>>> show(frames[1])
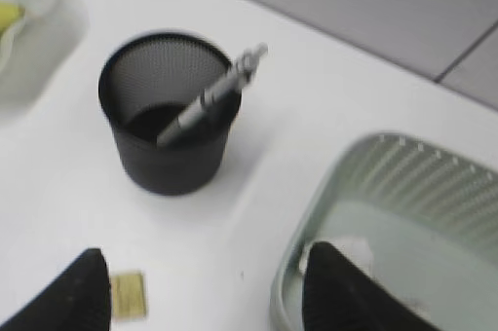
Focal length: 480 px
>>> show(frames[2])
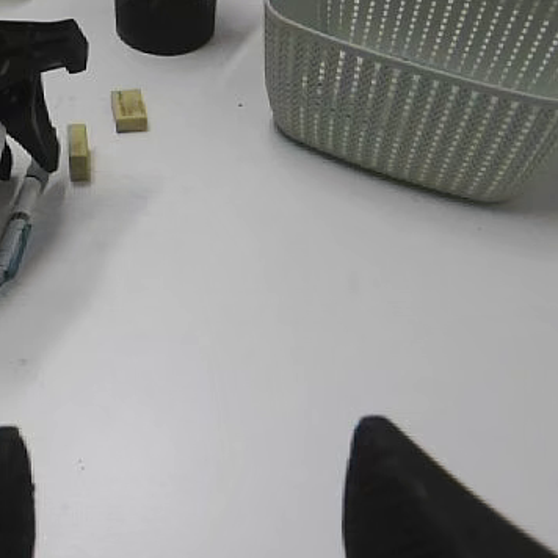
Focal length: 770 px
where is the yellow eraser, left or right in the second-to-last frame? Left.
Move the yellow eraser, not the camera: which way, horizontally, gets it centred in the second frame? Right.
